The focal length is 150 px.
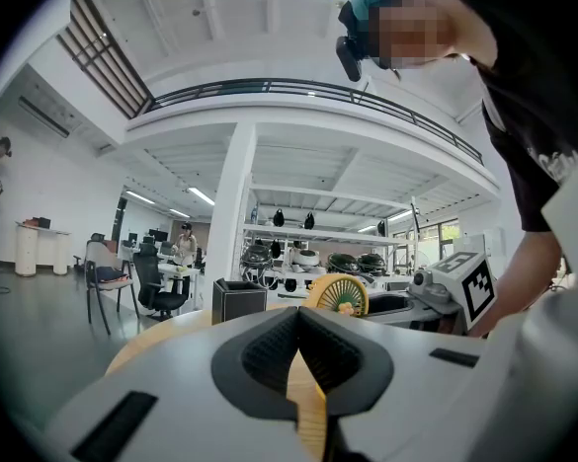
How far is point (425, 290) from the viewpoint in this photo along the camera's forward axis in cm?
15.2

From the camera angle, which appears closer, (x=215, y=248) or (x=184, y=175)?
(x=215, y=248)

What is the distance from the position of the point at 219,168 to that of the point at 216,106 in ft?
4.98

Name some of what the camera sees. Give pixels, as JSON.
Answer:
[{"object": "fan", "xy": [337, 294]}]

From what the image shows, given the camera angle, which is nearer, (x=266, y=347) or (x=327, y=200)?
(x=266, y=347)

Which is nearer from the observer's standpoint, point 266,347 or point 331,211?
point 266,347

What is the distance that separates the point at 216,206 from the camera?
52.24 inches

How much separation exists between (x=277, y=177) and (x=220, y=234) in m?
2.20

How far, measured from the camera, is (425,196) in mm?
2991

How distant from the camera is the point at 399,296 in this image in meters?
0.18

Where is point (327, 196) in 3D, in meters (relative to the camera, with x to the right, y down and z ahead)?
(0.412, -0.368, 1.551)

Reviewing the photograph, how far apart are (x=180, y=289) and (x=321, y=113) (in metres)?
3.10

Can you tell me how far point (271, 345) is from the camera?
7.9cm

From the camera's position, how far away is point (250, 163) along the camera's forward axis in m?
1.57

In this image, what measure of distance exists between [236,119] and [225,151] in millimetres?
1009

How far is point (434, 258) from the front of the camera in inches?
150.59

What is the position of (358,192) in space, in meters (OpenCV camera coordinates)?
(1.695, -0.943, 3.405)

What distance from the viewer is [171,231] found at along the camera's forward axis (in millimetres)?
5656
